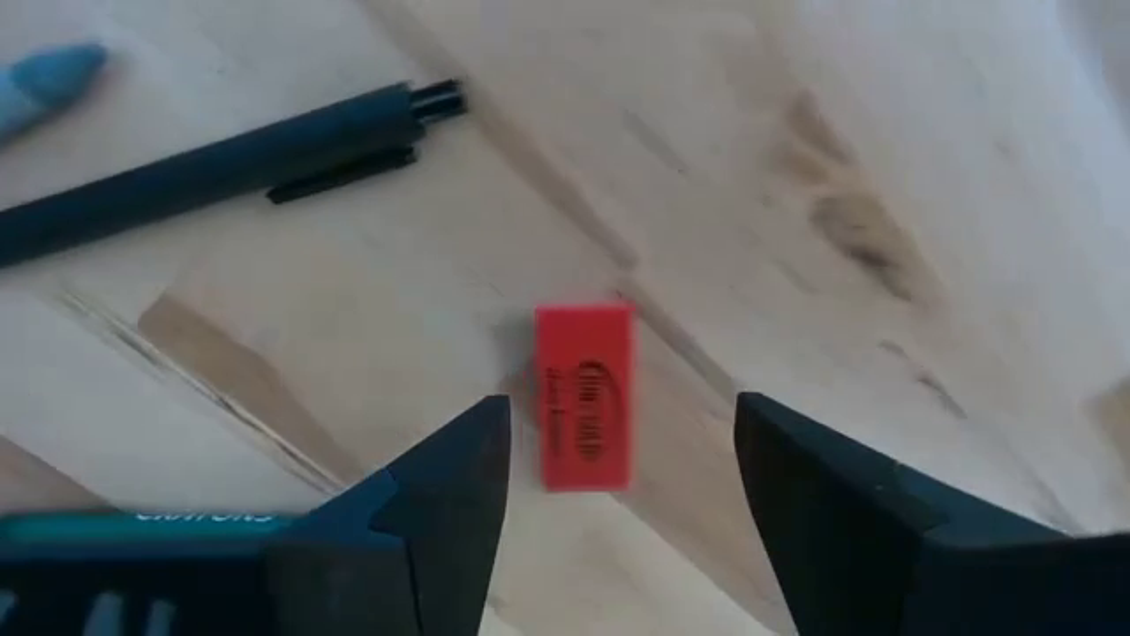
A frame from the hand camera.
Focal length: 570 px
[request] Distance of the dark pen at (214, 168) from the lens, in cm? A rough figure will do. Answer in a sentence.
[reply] The camera's distance to the dark pen at (214, 168) comes out to 11 cm.
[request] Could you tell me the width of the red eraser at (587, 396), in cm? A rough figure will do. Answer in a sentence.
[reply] The red eraser at (587, 396) is roughly 2 cm across.
